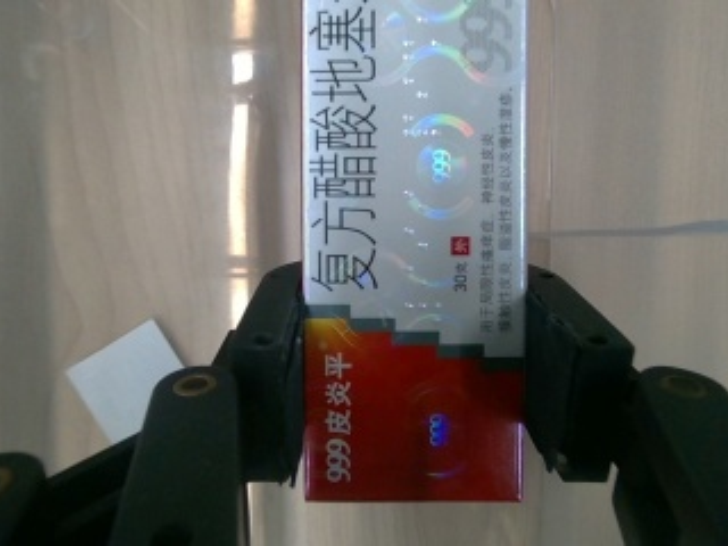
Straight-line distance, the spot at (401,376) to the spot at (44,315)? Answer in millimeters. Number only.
130
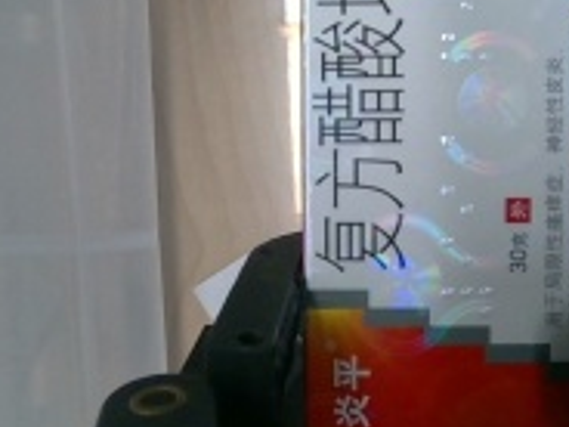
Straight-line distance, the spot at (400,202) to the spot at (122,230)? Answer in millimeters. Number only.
183
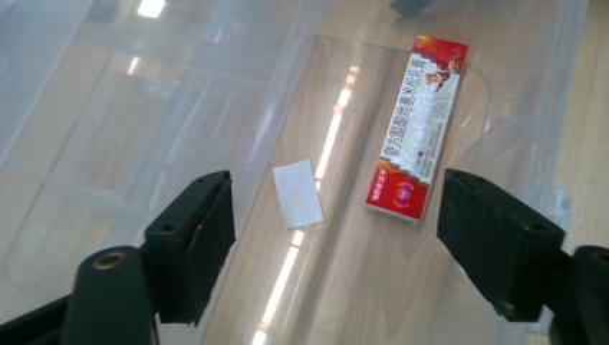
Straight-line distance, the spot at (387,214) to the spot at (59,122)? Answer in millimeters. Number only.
336
